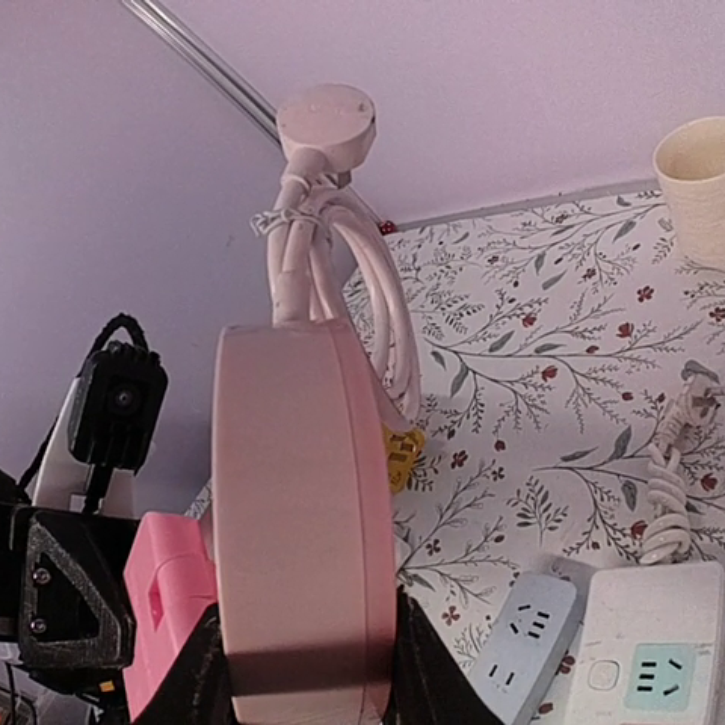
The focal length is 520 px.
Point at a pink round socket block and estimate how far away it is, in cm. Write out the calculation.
Position in the image: (301, 497)
Edge pixels: (215, 527), (390, 520)
Apparent size = sqrt((390 - 215)^2 + (527 - 520)^2) = 175 px
True size: about 2.8 cm
Depth = focal length * true size / apparent size = 520 * 2.8 / 175 = 8.3 cm
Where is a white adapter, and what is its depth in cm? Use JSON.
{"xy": [536, 626], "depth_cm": 24.8}
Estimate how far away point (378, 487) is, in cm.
8.1
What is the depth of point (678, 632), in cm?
18.3
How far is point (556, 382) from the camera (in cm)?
38.5
